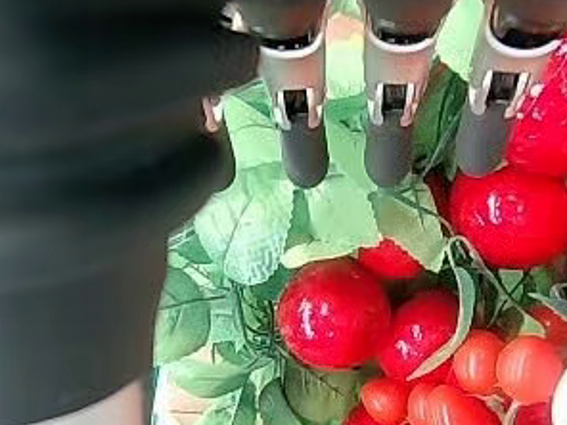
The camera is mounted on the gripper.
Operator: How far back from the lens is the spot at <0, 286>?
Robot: 51 millimetres
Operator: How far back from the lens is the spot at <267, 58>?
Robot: 140 millimetres
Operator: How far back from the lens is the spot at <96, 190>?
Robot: 54 millimetres
